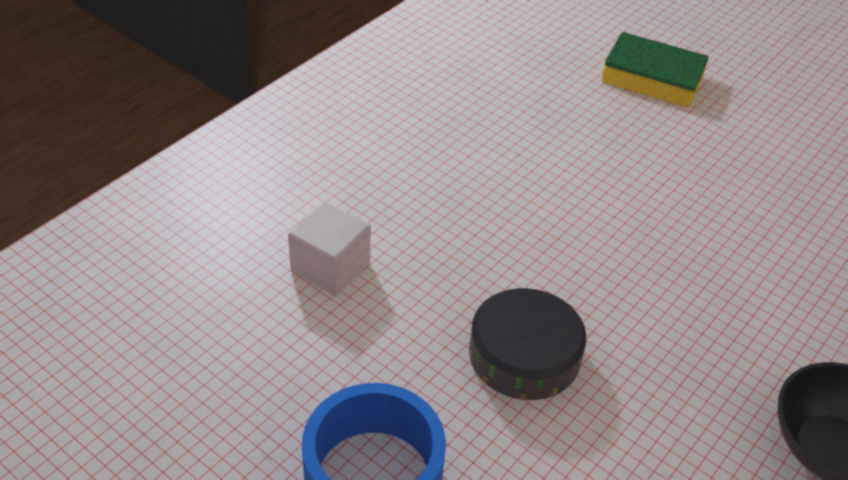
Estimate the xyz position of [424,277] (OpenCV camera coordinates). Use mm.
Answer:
(0, 30, 802)

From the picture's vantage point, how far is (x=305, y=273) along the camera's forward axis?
2.580 ft

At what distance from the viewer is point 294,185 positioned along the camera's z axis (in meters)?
0.87

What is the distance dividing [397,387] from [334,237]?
15.0 centimetres

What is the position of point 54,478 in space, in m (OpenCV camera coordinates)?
(-0.247, 0.160, 0.661)

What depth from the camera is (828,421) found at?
0.72 m

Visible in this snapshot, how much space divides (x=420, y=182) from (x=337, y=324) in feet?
0.58

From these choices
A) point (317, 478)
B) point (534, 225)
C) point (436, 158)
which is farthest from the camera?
point (436, 158)

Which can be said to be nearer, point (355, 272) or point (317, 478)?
point (317, 478)

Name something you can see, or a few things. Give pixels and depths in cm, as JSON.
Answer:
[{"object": "cube", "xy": [330, 248], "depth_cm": 75.6}, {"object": "sponge", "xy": [654, 69], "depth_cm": 97.1}]

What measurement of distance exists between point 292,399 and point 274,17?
5.707 ft

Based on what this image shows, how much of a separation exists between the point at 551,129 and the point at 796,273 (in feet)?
0.85

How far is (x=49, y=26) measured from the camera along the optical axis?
2.25m

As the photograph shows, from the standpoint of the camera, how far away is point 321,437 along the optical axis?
658 mm

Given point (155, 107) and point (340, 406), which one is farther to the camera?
point (155, 107)

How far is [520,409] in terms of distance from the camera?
0.72 meters

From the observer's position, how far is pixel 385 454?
685mm

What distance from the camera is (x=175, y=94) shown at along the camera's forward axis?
2.09 m
